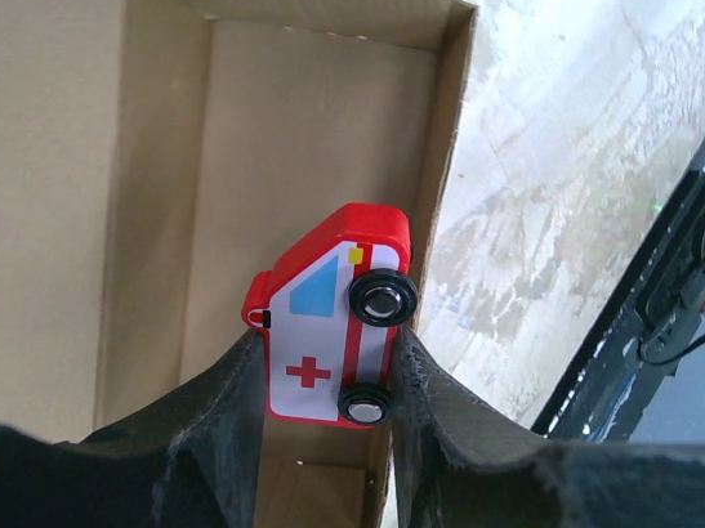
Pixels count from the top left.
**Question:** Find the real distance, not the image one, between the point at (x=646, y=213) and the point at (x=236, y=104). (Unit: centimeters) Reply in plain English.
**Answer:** Between the point at (x=646, y=213) and the point at (x=236, y=104), the distance is 33.3 cm.

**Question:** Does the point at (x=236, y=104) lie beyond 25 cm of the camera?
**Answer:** No.

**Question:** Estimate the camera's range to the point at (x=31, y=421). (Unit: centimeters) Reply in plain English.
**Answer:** The distance from the camera to the point at (x=31, y=421) is 18.8 cm.

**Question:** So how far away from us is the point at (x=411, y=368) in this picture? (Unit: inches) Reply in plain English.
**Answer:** Looking through the camera, the point at (x=411, y=368) is about 4.3 in away.

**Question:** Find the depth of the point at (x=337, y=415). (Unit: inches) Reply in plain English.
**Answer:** Along the camera's viewing axis, the point at (x=337, y=415) is 5.6 in out.

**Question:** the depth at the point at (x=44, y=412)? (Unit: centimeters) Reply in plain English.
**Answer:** The estimated depth of the point at (x=44, y=412) from the camera is 19.0 cm.

